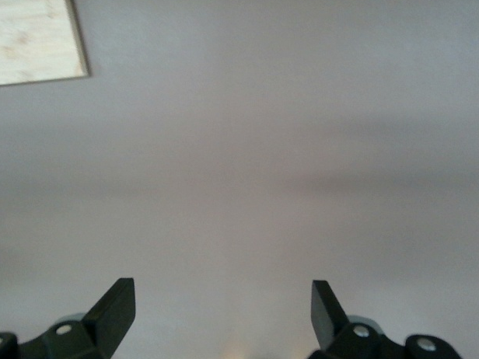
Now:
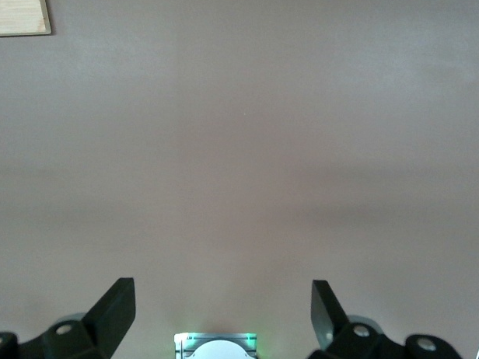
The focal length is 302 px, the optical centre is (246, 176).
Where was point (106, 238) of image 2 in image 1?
[153, 277]
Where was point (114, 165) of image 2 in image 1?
[159, 207]
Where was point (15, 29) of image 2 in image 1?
[52, 75]
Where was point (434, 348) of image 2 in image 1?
on the gripper
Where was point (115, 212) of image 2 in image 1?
[162, 252]
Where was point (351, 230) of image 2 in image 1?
[413, 266]
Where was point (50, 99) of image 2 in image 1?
[90, 143]
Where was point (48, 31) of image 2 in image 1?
[85, 74]
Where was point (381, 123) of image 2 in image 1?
[454, 153]
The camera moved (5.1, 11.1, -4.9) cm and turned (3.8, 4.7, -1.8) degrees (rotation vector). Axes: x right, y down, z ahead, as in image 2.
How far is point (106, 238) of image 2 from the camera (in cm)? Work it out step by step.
Match in image 1: (153, 277)
Lens distortion: small
With the camera's turn undone = (153, 277) rotated by (-3.8, -4.7, 1.8) degrees = (119, 300)
Parallax in y = 300 - 238 = 62 px
Pixels from centre = 300 - 176 = 124 px
Depth = (focal length × move down - pixels from centre × move ahead) / parallax = (302 × 11.1 - 124 × (-4.9)) / 62 = (3352.2 - (-607.6)) / 62 = 3959.8 / 62 = 63.9 cm
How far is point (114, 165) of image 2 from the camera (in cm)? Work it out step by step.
Match in image 1: (159, 207)
Lens distortion: small
With the camera's turn undone = (159, 207) rotated by (-3.8, -4.7, 1.8) degrees = (129, 225)
Parallax in y = 225 - 165 = 60 px
Pixels from centre = 225 - 176 = 49 px
Depth = (focal length × move down - pixels from centre × move ahead) / parallax = (302 × 11.1 - 49 × (-4.9)) / 60 = (3352.2 - (-240.1)) / 60 = 3592.3 / 60 = 59.9 cm
